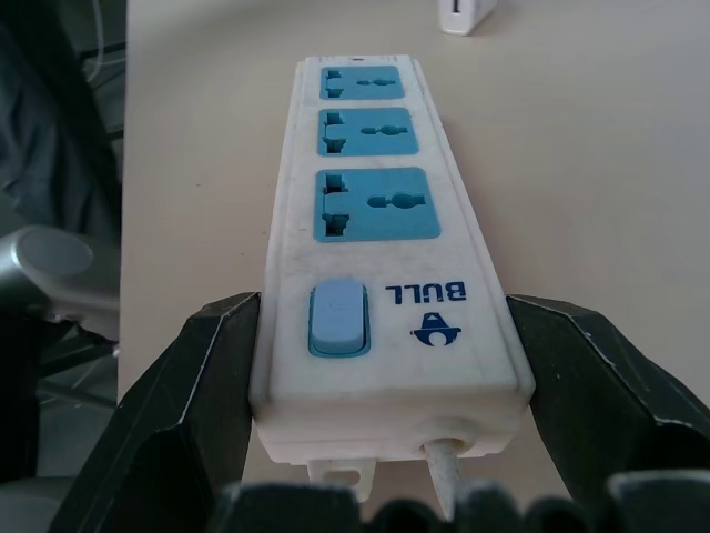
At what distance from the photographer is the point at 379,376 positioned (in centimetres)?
8.3

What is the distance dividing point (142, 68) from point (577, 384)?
336mm

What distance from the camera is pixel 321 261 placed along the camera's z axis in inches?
4.10

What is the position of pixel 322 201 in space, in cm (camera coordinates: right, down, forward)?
(-0.7, -1.8, 12.1)

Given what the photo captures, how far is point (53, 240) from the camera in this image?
15.05 inches

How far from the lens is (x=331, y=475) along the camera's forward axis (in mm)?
97

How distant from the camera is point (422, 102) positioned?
161 mm

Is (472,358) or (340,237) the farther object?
(340,237)

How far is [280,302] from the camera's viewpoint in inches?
3.78

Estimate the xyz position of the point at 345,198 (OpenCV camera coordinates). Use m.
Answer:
(-0.001, -0.019, 0.121)

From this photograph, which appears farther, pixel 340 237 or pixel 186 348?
pixel 340 237

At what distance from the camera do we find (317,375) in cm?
8.3

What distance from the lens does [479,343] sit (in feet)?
0.285

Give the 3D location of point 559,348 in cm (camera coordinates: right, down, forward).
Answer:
(3.7, 1.4, 7.7)

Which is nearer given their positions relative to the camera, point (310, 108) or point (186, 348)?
point (186, 348)

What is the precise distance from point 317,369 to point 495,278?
0.152 feet

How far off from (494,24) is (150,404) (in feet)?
1.054

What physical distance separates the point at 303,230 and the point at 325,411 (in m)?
0.049

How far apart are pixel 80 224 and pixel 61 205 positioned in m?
0.056

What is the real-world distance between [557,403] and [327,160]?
9.3 cm

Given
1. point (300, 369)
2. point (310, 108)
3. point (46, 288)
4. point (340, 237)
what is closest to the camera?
point (300, 369)

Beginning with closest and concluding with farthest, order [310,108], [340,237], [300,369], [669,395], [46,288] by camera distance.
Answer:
1. [669,395]
2. [300,369]
3. [340,237]
4. [310,108]
5. [46,288]

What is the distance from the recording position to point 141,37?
13.48 inches
